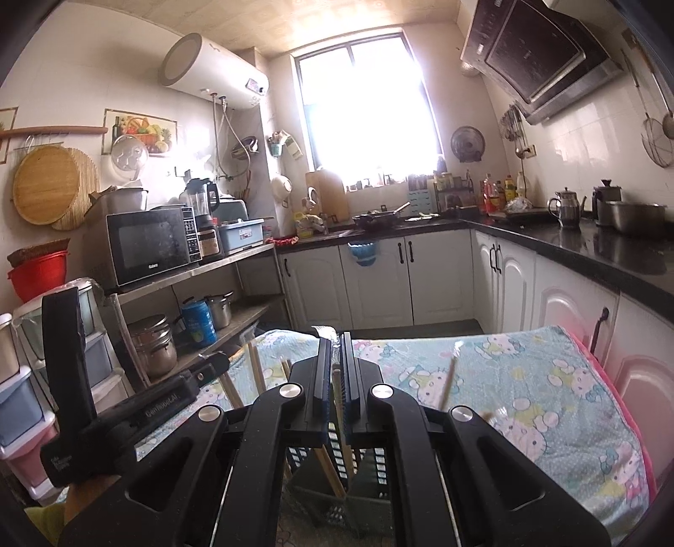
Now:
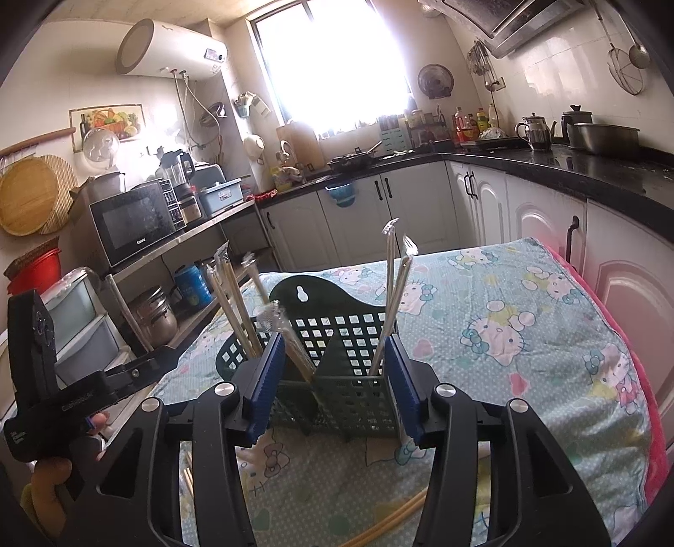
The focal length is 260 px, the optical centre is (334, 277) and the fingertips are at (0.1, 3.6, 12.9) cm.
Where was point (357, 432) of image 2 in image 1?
[373, 532]
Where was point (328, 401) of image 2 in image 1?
[354, 511]
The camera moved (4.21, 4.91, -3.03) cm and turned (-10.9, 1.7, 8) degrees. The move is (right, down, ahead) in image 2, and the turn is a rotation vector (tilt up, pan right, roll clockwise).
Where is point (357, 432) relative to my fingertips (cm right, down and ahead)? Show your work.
Same point in image 1: (373, 532)
Lens distortion: too large to triangulate
Depth by eye ~ 23.0 cm
Right of the camera ~ 2.3 cm
Down from the camera ~ 15.9 cm
Offset = (right, down, depth) - fingertips = (2.3, 15.9, 23.0) - (0.1, 3.6, 12.9) = (2.2, 12.3, 10.1) cm
Between the fingers? no
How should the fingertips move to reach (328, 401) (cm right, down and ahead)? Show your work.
Same point in image 1: (354, 511)
Lens distortion: too large to triangulate
Depth by eye ~ 21.0 cm
Right of the camera ~ -0.5 cm
Down from the camera ~ 10.9 cm
Offset = (right, down, depth) - fingertips = (-0.5, 10.9, 21.0) - (0.1, 3.6, 12.9) = (-0.6, 7.3, 8.1) cm
Between the fingers? no
